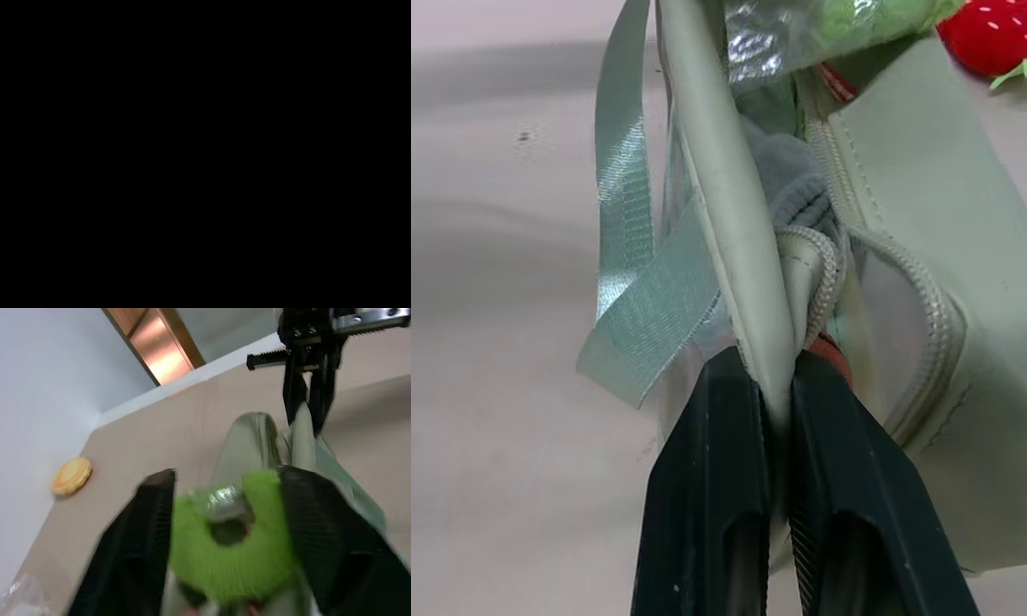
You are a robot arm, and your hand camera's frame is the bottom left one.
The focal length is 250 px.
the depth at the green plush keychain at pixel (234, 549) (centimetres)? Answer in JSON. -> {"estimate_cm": 10.0}
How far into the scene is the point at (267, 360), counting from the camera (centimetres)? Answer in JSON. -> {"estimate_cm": 21.6}
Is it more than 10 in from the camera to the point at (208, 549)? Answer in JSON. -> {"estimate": false}
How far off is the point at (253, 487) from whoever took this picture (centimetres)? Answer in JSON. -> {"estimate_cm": 10.6}
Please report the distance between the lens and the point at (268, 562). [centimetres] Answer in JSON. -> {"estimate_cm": 9.3}
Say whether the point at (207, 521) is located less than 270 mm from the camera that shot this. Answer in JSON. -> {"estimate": true}
